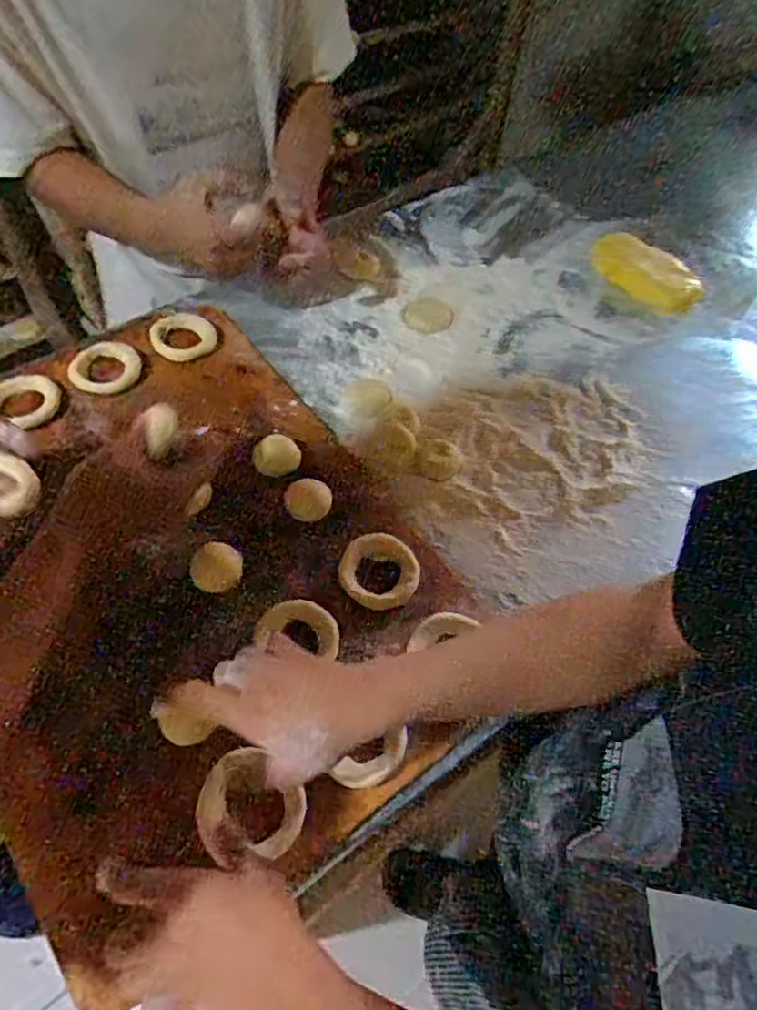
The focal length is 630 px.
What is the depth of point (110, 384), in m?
0.712
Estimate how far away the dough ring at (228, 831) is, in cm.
48.7
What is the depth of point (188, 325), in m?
0.745
